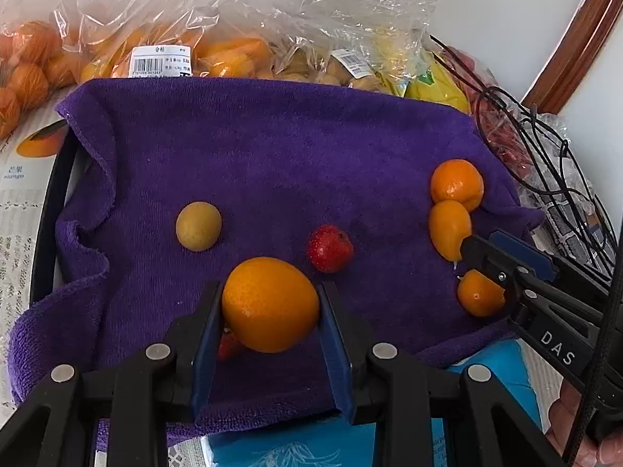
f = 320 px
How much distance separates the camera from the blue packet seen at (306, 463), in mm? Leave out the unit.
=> 77
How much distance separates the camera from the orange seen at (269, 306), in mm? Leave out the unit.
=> 99
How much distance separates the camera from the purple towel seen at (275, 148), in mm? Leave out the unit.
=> 229
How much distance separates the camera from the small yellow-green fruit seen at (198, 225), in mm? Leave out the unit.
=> 158
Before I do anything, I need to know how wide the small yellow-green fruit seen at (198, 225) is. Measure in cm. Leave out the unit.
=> 2.4
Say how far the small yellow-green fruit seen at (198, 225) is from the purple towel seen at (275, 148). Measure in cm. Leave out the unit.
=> 9.6
